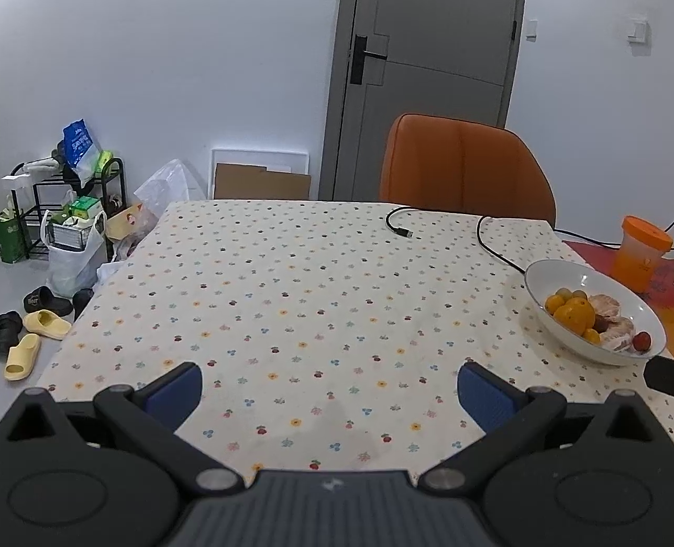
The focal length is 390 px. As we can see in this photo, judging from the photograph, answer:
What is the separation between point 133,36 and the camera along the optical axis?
1338mm

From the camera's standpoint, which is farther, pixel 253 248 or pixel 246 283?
pixel 253 248

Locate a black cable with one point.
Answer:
[494,253]

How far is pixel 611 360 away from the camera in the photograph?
310 mm

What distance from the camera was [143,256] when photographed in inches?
16.67

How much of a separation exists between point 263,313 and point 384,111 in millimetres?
1508

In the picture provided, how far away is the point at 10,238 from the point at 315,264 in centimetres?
195.9

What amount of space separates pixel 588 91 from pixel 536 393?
1469mm

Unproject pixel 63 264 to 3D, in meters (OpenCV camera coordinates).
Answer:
(-1.162, -0.038, 1.363)

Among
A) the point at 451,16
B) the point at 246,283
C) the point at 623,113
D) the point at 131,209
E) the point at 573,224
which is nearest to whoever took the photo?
the point at 246,283

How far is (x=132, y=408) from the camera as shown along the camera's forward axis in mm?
79

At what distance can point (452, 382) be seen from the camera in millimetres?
307

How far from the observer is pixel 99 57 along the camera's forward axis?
1.356m

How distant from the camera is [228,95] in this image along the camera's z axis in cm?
154.5

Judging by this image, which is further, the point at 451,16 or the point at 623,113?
the point at 451,16

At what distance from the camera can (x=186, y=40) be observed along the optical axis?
139.0cm

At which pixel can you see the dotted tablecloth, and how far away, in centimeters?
[283,301], 38.6 centimeters

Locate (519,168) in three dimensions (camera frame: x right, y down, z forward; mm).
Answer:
(418, -240, 800)

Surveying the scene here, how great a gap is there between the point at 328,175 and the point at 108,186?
3.482ft
